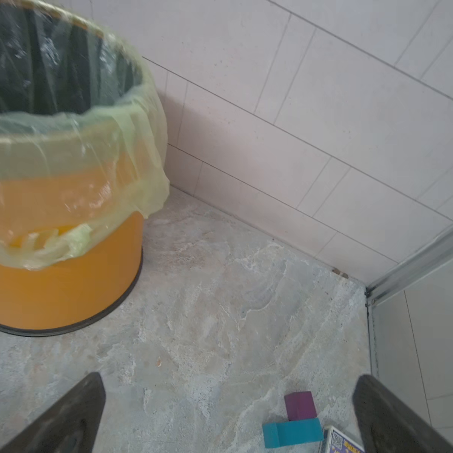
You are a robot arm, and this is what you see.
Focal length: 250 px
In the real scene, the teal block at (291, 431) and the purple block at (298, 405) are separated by 3.1 cm, point to point.
